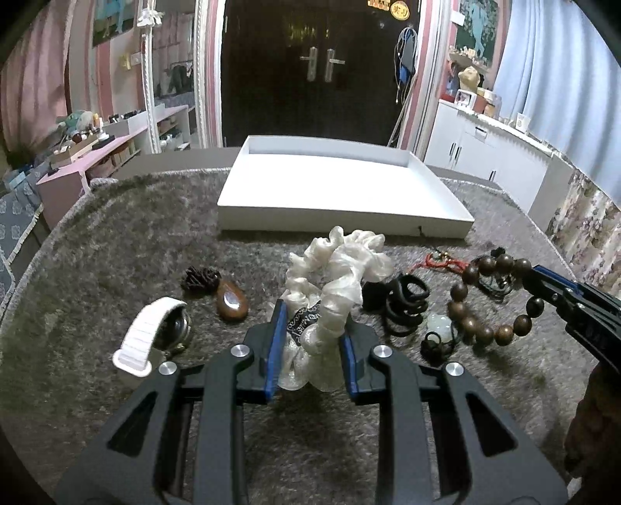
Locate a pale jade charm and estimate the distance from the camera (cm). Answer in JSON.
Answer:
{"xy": [440, 324], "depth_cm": 18.5}

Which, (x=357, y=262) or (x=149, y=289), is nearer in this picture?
(x=357, y=262)

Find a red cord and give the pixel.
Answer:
(445,263)

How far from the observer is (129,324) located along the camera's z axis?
15.6 centimetres

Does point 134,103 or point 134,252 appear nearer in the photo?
point 134,252

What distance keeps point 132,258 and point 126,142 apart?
4.731 ft

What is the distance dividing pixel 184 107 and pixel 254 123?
2.470 feet

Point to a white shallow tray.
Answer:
(341, 221)

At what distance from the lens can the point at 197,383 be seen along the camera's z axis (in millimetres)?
62

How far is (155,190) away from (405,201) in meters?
0.395

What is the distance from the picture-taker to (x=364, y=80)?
4.812ft

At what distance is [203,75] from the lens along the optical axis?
1.085 meters

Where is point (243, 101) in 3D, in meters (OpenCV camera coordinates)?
(-0.500, -1.100, 1.514)

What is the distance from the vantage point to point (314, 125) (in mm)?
1698

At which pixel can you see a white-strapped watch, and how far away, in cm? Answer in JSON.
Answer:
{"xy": [152, 333], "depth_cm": 12.5}

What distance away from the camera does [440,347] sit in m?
0.162

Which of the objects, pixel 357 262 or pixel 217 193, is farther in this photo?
pixel 217 193

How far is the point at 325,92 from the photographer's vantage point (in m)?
1.522

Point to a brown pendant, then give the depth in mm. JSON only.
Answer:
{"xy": [231, 300], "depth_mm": 183}

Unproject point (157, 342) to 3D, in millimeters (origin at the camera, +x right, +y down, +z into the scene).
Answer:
(-116, 72, 145)

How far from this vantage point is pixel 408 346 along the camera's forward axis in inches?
6.91

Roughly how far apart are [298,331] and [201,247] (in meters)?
0.173

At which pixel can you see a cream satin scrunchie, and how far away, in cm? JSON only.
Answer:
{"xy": [337, 272], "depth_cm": 10.7}
